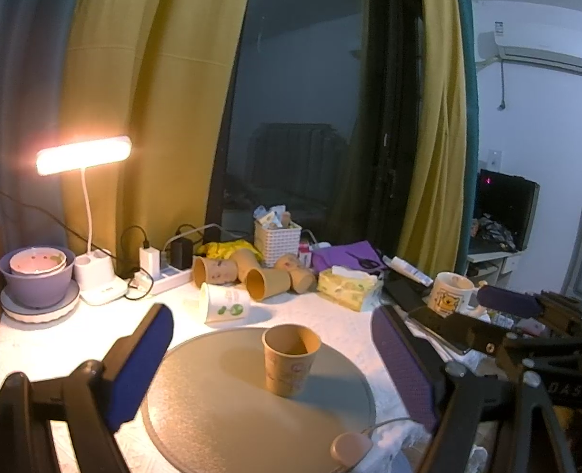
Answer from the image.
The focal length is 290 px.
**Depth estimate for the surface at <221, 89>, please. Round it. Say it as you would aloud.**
fifty-seven centimetres

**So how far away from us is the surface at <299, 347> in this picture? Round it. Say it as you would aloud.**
thirty-nine centimetres

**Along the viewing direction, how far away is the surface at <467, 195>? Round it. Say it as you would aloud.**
one hundred sixteen centimetres

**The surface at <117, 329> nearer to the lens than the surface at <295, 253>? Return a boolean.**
true

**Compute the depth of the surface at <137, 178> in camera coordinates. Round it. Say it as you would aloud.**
fifty-five centimetres

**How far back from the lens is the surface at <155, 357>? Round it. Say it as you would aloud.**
nine centimetres

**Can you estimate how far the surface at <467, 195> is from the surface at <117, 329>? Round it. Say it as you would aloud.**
one hundred thirty-eight centimetres

